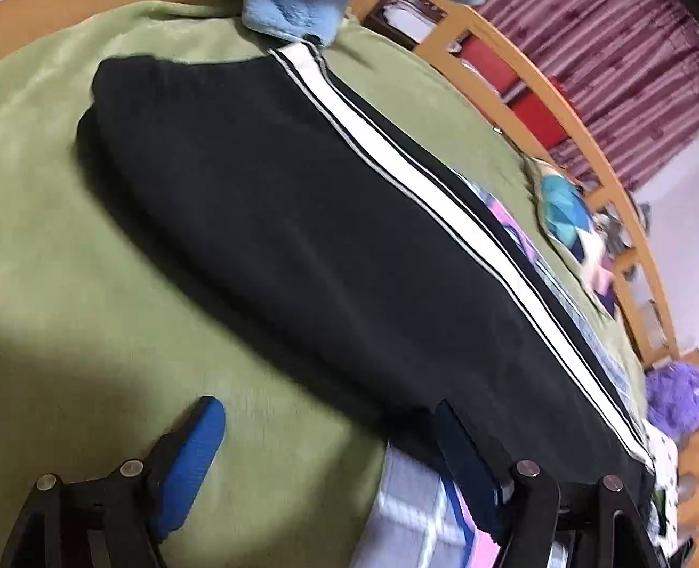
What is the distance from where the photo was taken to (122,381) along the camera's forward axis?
0.228 ft

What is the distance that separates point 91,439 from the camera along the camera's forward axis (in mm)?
58

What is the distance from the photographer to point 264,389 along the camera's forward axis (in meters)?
0.098

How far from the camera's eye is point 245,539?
0.065 metres

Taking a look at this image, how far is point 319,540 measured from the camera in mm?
76

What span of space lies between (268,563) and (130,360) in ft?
0.227

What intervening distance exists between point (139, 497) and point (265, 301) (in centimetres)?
8.5

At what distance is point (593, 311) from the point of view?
1.904 ft

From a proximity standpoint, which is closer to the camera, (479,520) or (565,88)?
(479,520)

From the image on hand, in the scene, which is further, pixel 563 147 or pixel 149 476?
pixel 563 147

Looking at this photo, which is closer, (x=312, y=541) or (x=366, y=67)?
(x=312, y=541)

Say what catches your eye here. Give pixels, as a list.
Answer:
- green blanket (15, 212)

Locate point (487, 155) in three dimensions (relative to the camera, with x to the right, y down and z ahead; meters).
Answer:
(0.256, -0.243, 0.541)

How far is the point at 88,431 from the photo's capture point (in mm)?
59

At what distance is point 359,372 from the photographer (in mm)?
131

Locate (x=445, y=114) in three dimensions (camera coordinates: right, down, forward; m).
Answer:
(0.172, -0.304, 0.513)

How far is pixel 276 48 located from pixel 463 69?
655mm

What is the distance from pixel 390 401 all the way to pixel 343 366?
0.026 m
